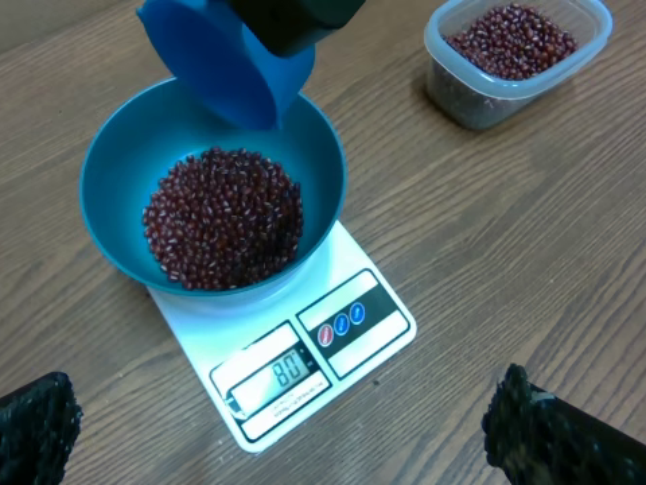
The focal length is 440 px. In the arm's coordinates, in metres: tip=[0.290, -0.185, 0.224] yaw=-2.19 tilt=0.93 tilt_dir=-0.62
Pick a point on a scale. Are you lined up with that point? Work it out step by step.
Scale: pixel (284, 341)
Spot straight below the gripper: (284, 444)
Offset right in the image ≈ -0.001 m
Offset up in the image ≈ 0.067 m
Image right, in the arm's axes = (cos(yaw), sin(yaw)) = (cos(-2.19), sin(-2.19)) = (-0.580, -0.814)
Image up, in the arm's axes = (-sin(yaw), cos(yaw)) = (0.814, -0.580)
Move = offset right × image right + offset up × image up = -0.001 × (-0.580, -0.814) + 0.067 × (0.814, -0.580) = (0.055, -0.038) m
New position = tip + move = (0.290, -0.185) + (0.055, -0.038) = (0.345, -0.223) m
Length of the move = √(0.055² + (-0.038)²) = 0.067 m
Lined up (within 0.02 m)? 0.067 ≥ 0.02, so no
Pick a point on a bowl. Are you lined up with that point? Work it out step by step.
Bowl: pixel (162, 128)
Spot straight below the gripper: (284, 444)
Offset right in the image ≈ -0.095 m
Offset up in the image ≈ 0.210 m
Image right, in the arm's axes = (cos(yaw), sin(yaw)) = (cos(-2.19), sin(-2.19)) = (-0.580, -0.814)
Image up, in the arm's axes = (-sin(yaw), cos(yaw)) = (0.814, -0.580)
Move = offset right × image right + offset up × image up = -0.095 × (-0.580, -0.814) + 0.210 × (0.814, -0.580) = (0.226, -0.044) m
New position = tip + move = (0.290, -0.185) + (0.226, -0.044) = (0.516, -0.229) m
Length of the move = √(0.226² + (-0.044)²) = 0.230 m
Lined up (within 0.02 m)? 0.230 ≥ 0.02, so no
